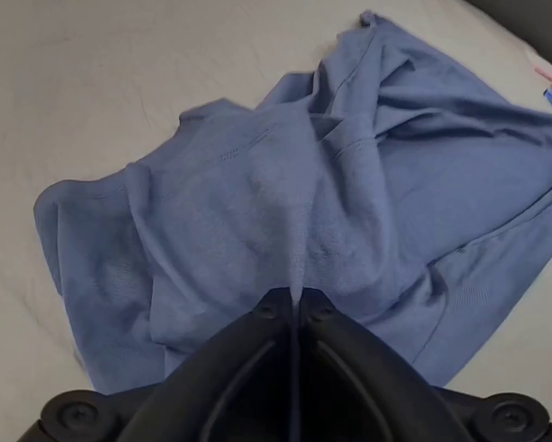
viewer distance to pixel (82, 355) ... 126 mm
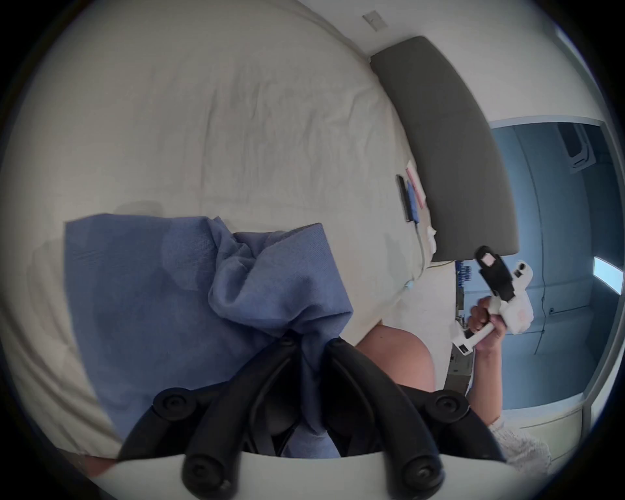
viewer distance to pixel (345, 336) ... 255 mm
